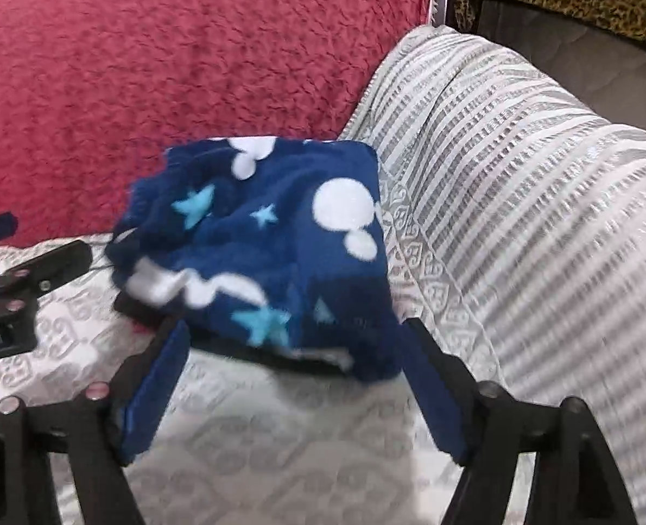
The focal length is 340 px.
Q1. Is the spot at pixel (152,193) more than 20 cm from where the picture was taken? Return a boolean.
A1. True

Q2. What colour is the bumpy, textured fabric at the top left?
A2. Deep pinkish red

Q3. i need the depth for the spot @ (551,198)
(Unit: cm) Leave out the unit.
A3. 23.6

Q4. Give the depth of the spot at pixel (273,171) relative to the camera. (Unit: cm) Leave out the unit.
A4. 34.5

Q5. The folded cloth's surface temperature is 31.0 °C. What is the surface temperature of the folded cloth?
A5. The folded cloth's surface temperature is 31.0 °C.

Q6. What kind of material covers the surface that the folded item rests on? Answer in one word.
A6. Fabric

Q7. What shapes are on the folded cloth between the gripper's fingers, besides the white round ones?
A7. Light blue stars

